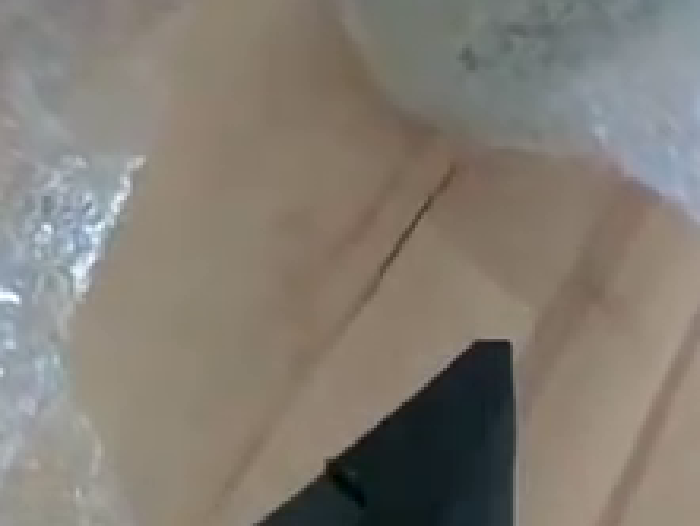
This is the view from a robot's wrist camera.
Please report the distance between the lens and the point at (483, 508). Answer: 80 millimeters
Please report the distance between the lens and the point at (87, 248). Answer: 259 millimeters
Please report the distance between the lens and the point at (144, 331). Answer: 258 millimeters
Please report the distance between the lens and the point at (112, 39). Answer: 279 millimeters
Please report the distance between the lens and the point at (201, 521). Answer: 247 millimeters
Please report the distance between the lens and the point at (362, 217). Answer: 288 millimeters
